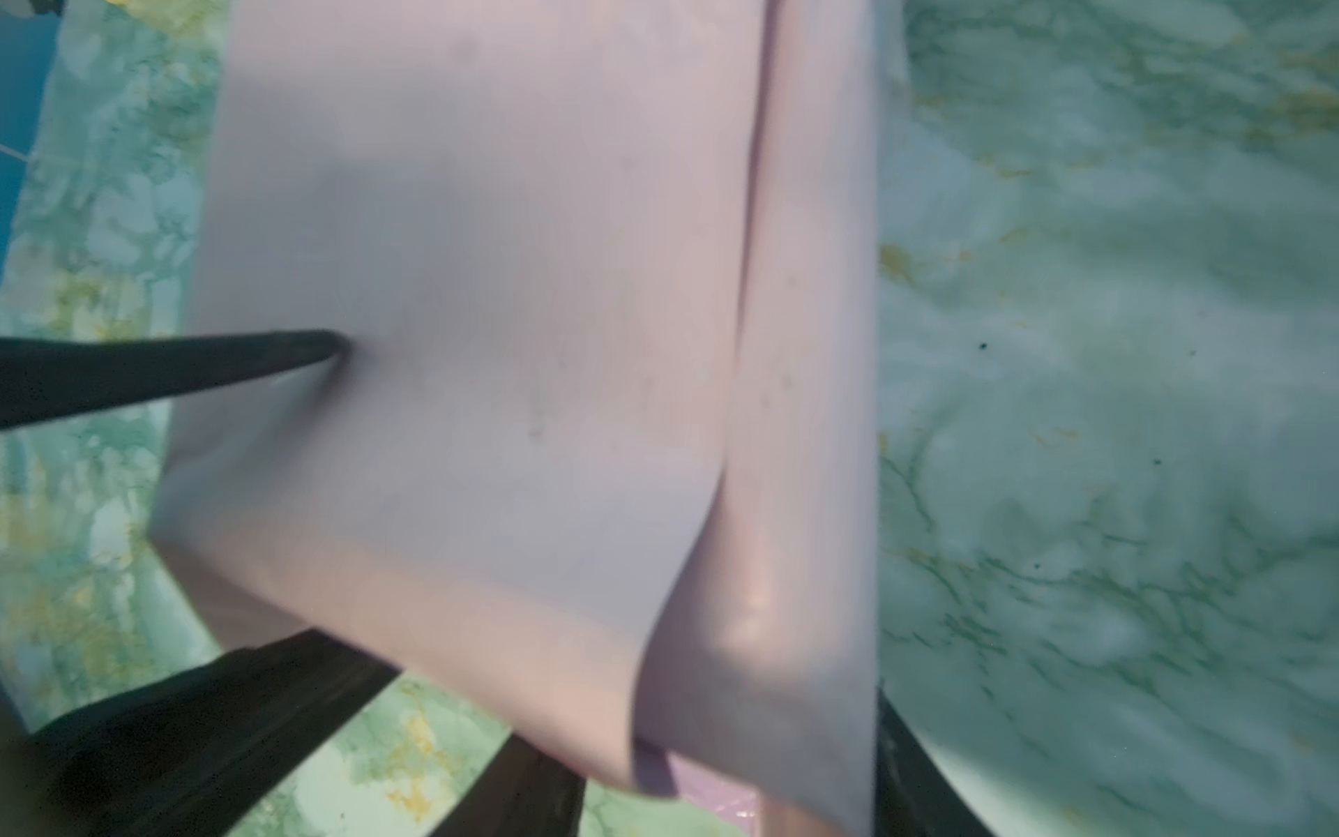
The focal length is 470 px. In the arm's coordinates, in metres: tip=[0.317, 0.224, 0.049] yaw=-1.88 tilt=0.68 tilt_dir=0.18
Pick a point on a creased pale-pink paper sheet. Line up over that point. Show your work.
Creased pale-pink paper sheet: at (560, 158)
Where the gripper would land: (750, 618)
Gap right in the picture ≈ -0.006 m
Gap up in the picture ≈ 0.080 m
Picture right, in the arm's axes = (cos(yaw), sin(yaw)) = (cos(-1.88), sin(-1.88)) = (-0.304, -0.953)
Picture up, in the arm's axes = (-sin(yaw), cos(yaw)) = (0.953, -0.304)
Move = gap right × picture right + gap up × picture up = -0.006 × (-0.304, -0.953) + 0.080 × (0.953, -0.304) = (0.078, -0.019) m
Target = tip + move = (0.317, 0.224) + (0.078, -0.019) = (0.395, 0.205) m
Length of the move = √(0.078² + (-0.019)²) = 0.080 m
Lined up before the move (within 0.02 m)? 0.080 ≥ 0.02, so no
